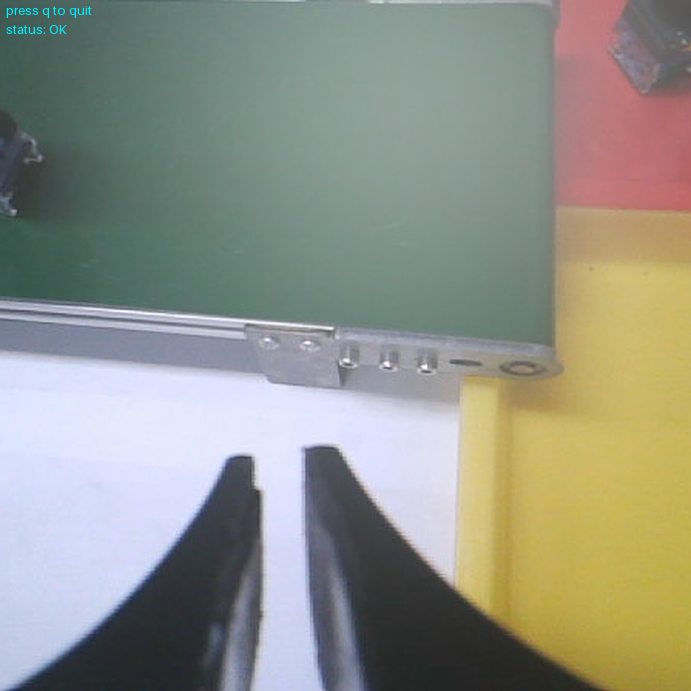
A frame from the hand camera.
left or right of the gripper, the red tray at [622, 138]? right
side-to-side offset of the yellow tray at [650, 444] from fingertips 0.147 m to the right
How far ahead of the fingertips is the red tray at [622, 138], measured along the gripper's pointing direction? approx. 0.271 m
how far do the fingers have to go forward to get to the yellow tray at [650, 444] approx. 0.173 m
